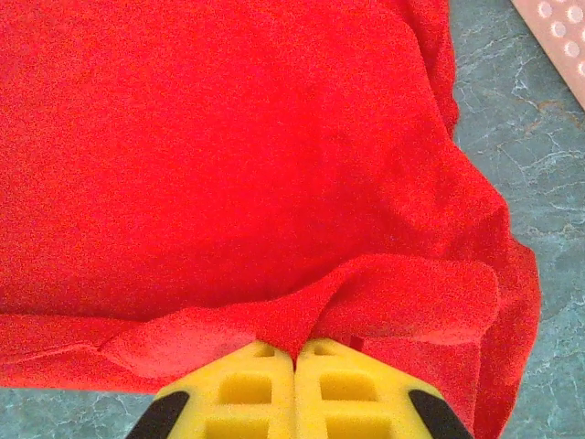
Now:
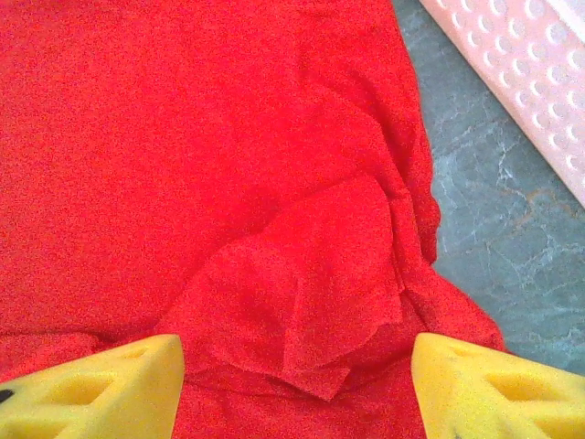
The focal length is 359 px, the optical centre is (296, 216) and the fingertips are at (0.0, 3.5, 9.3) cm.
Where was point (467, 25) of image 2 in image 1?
out of view
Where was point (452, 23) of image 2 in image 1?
out of view
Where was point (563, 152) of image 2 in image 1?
[576, 59]
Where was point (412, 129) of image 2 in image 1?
[440, 39]
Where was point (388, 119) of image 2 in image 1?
[419, 28]
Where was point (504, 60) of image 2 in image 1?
out of view
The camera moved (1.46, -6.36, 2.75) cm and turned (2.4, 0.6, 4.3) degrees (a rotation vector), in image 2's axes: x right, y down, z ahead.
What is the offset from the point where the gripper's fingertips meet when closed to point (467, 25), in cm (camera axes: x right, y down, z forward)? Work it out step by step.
In image 1: out of view, so can't triangulate
Estimated depth ≈ 19.7 cm
Right of the camera ≈ 9.5 cm
Down from the camera ≈ -10.6 cm
From the fingertips = (right, down, depth) - fingertips = (9.5, -10.6, 19.7) - (0.0, 3.5, 9.3) = (9.5, -14.1, 10.4) cm
If I closed now, would that point be between the fingertips? no
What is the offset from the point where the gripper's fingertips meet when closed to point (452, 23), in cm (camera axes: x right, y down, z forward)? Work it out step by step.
In image 1: out of view, so can't triangulate
Estimated depth ≈ 20.7 cm
Right of the camera ≈ 9.1 cm
Down from the camera ≈ -11.3 cm
From the fingertips = (right, down, depth) - fingertips = (9.1, -11.3, 20.7) - (0.0, 3.5, 9.3) = (9.1, -14.8, 11.4) cm
If I closed now, would that point be between the fingertips? no
